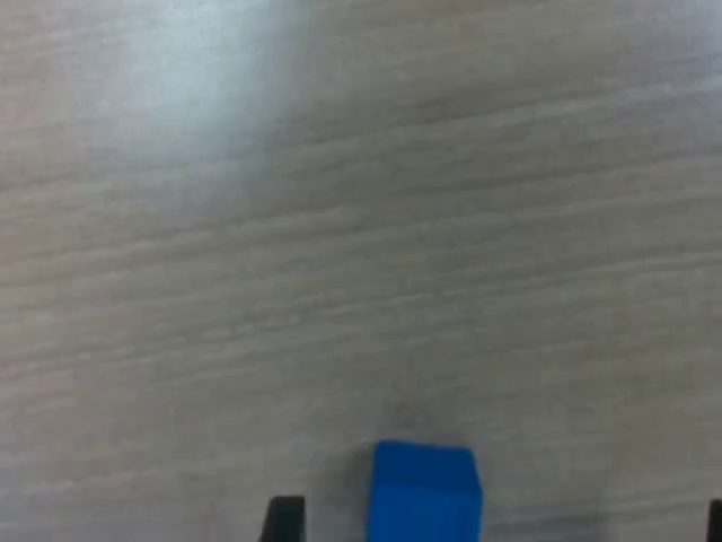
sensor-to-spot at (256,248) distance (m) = 0.18
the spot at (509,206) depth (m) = 0.17
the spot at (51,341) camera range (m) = 0.18
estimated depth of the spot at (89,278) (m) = 0.18
